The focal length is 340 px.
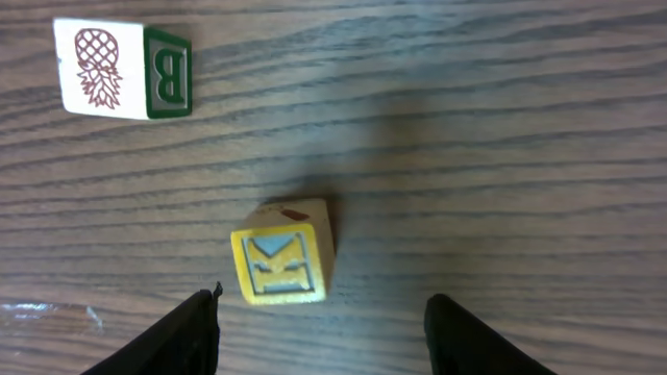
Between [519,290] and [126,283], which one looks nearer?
[519,290]

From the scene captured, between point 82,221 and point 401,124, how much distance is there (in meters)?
0.15

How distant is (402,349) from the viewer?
0.501ft

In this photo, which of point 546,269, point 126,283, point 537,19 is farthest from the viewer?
point 126,283

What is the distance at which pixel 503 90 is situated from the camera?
0.12 metres

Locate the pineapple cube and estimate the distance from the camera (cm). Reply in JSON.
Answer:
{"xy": [123, 71], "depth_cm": 10.6}

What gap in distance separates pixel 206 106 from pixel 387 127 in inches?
2.86

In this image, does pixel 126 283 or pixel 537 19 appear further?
pixel 126 283

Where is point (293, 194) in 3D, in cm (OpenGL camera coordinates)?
(-1.5, -0.3, -14.1)

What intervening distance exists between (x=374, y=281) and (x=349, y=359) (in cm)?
4.3

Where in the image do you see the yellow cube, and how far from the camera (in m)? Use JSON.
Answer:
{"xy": [281, 253], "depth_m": 0.115}

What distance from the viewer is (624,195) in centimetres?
12.5

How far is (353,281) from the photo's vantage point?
0.15 meters

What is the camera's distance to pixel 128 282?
0.533ft

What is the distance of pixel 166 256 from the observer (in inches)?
6.15

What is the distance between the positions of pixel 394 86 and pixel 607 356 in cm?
14.4

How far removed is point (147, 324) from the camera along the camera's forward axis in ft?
0.55

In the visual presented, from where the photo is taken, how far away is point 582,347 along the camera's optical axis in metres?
0.14

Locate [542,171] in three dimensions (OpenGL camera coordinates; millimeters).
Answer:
(80, 6, -127)
